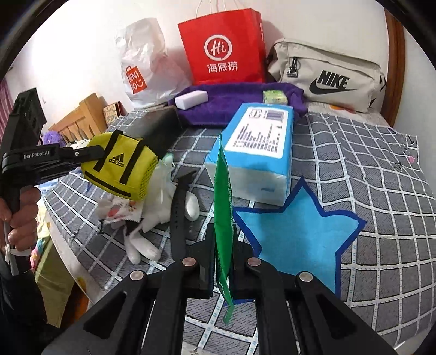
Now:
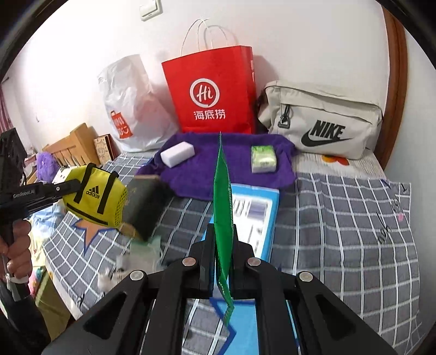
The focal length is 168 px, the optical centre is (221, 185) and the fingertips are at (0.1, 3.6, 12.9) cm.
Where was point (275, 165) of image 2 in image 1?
[287, 102]
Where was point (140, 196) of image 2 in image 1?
[153, 122]
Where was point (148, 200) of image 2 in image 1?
[162, 127]
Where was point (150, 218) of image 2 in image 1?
[163, 142]
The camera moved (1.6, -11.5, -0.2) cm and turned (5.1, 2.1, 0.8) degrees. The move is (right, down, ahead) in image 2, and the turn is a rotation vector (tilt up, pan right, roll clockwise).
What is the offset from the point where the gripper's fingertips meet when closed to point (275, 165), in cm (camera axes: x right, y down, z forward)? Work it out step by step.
Match in image 1: (287, 102)
Lens distortion: too large to triangulate
Estimated depth ~ 34.5 cm
Right of the camera ~ 11.6 cm
Down from the camera ~ -4.2 cm
From the fingertips = (right, down, depth) - fingertips = (11.6, -4.2, 34.5) - (0.1, 3.6, 12.9) = (11.5, -7.8, 21.6) cm
Between the fingers? no
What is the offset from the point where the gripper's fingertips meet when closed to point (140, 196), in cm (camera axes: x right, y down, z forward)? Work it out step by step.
Match in image 1: (153, 122)
Lens distortion: too large to triangulate
Estimated depth ~ 28.2 cm
Right of the camera ~ -14.8 cm
Down from the camera ~ 1.9 cm
From the fingertips = (right, down, depth) - fingertips = (-14.8, 1.9, 28.2) - (0.1, 3.6, 12.9) = (-14.9, -1.7, 15.3) cm
Between the fingers? no
